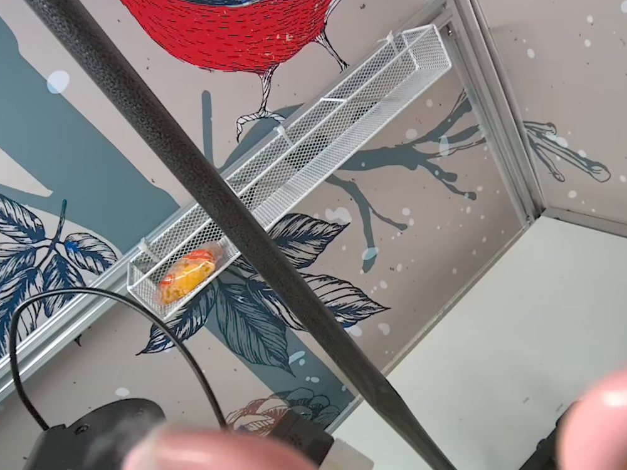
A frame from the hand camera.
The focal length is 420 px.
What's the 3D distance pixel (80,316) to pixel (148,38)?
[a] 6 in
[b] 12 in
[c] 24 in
[b] 12 in
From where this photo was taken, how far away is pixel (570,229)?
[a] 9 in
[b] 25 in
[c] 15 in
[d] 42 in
[b] 25 in
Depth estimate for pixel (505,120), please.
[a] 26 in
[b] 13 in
[a] 26 in
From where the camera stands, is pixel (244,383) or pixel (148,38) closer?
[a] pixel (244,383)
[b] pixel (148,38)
[b] pixel (148,38)
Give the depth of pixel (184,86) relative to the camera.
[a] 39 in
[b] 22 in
[b] 22 in
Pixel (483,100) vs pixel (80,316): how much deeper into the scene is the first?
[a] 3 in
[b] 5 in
[b] 5 in
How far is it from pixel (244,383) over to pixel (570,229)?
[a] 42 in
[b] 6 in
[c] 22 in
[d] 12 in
[c] 22 in
